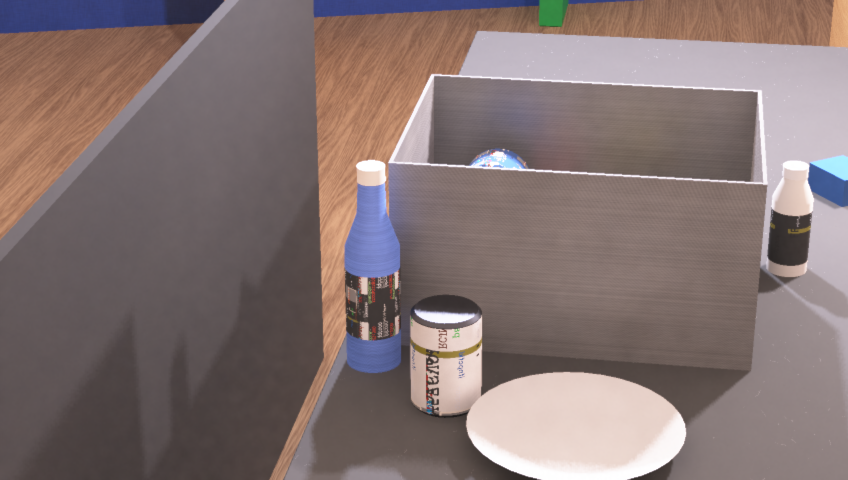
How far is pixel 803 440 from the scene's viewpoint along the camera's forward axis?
5.636 ft

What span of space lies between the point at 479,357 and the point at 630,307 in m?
0.196

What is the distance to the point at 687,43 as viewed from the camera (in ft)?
9.596

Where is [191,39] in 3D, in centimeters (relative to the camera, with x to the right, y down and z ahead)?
(-32.2, -27.8, 234.8)

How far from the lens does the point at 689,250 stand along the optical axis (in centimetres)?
180.6

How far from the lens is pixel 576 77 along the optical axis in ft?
9.055

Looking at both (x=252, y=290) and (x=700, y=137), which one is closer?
(x=700, y=137)

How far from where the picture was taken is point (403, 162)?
5.972 ft

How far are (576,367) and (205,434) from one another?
809 mm

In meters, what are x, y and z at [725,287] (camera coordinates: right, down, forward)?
(0.323, 0.051, 1.816)

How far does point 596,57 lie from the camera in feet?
9.367

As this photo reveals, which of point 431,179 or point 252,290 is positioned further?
point 252,290

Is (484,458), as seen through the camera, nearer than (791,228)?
Yes

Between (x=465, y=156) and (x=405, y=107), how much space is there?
254.3cm

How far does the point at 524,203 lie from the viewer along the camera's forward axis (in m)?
1.814

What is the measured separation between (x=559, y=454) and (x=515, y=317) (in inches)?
8.94

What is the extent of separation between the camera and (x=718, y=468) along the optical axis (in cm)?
167.0
